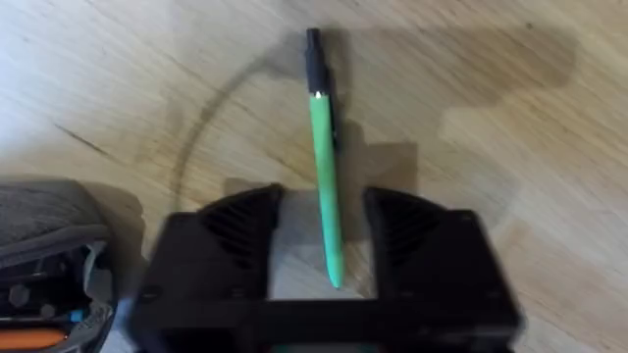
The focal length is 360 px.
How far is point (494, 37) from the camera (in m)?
0.20
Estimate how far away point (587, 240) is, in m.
0.22
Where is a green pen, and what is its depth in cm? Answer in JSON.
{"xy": [324, 186], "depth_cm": 20.3}
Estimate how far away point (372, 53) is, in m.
0.20
